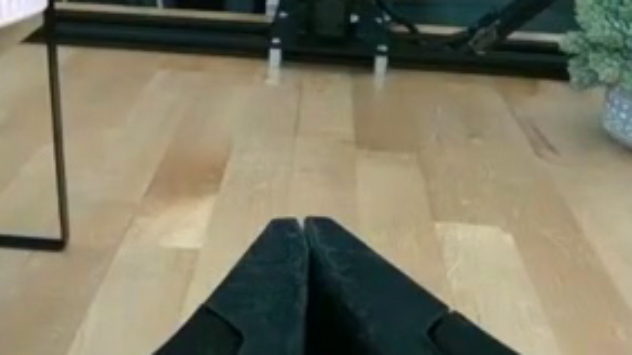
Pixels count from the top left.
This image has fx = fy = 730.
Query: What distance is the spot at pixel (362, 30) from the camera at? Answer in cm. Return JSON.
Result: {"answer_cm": 73.9}
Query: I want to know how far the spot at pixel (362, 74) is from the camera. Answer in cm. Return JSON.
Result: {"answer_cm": 71.5}
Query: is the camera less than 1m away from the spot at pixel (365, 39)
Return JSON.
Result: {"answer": true}
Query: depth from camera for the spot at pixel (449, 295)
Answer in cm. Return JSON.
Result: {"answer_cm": 40.7}
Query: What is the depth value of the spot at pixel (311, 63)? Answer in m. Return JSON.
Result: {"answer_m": 0.731}
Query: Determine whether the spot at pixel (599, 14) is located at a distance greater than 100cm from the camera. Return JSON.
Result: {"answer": false}
